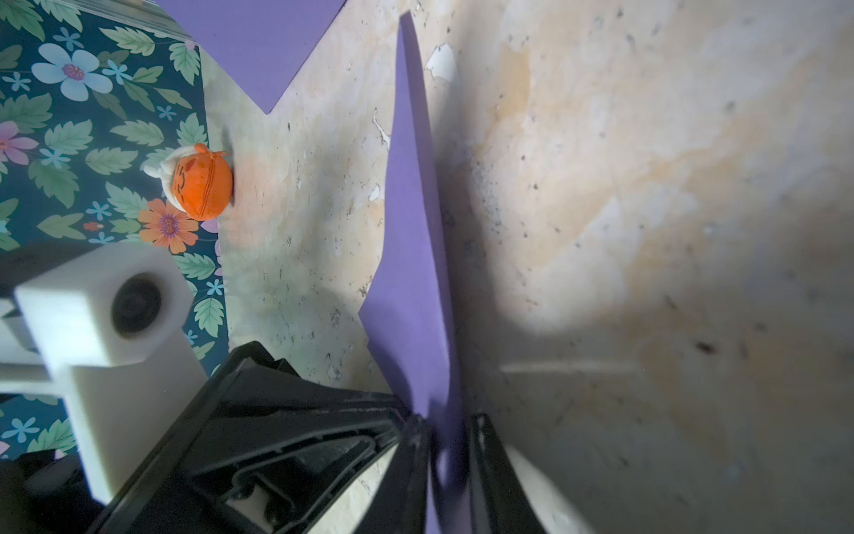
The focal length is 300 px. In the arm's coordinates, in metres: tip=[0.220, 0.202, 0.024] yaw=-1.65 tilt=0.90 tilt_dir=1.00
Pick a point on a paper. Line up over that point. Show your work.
Paper: pixel (398, 343)
Going straight down, the gripper lands at: (441, 431)
Offset right in the picture ≈ -0.030 m
Offset up in the picture ≈ 0.018 m
Picture right, in the arm's axes = (cos(yaw), sin(yaw)) = (cos(-1.65), sin(-1.65)) = (-0.079, -0.997)
Picture up, in the arm's axes = (-sin(yaw), cos(yaw)) = (0.997, -0.079)
Move = offset right · picture right + offset up · picture up = -0.030 · (-0.079, -0.997) + 0.018 · (0.997, -0.079) = (0.020, 0.028) m
Goal = tip + move = (0.220, 0.202) + (0.020, 0.028) = (0.240, 0.230) m
Length of the move = √(0.020² + 0.028²) = 0.034 m
Already lined up (within 0.02 m)? 0.034 ≥ 0.02, so no
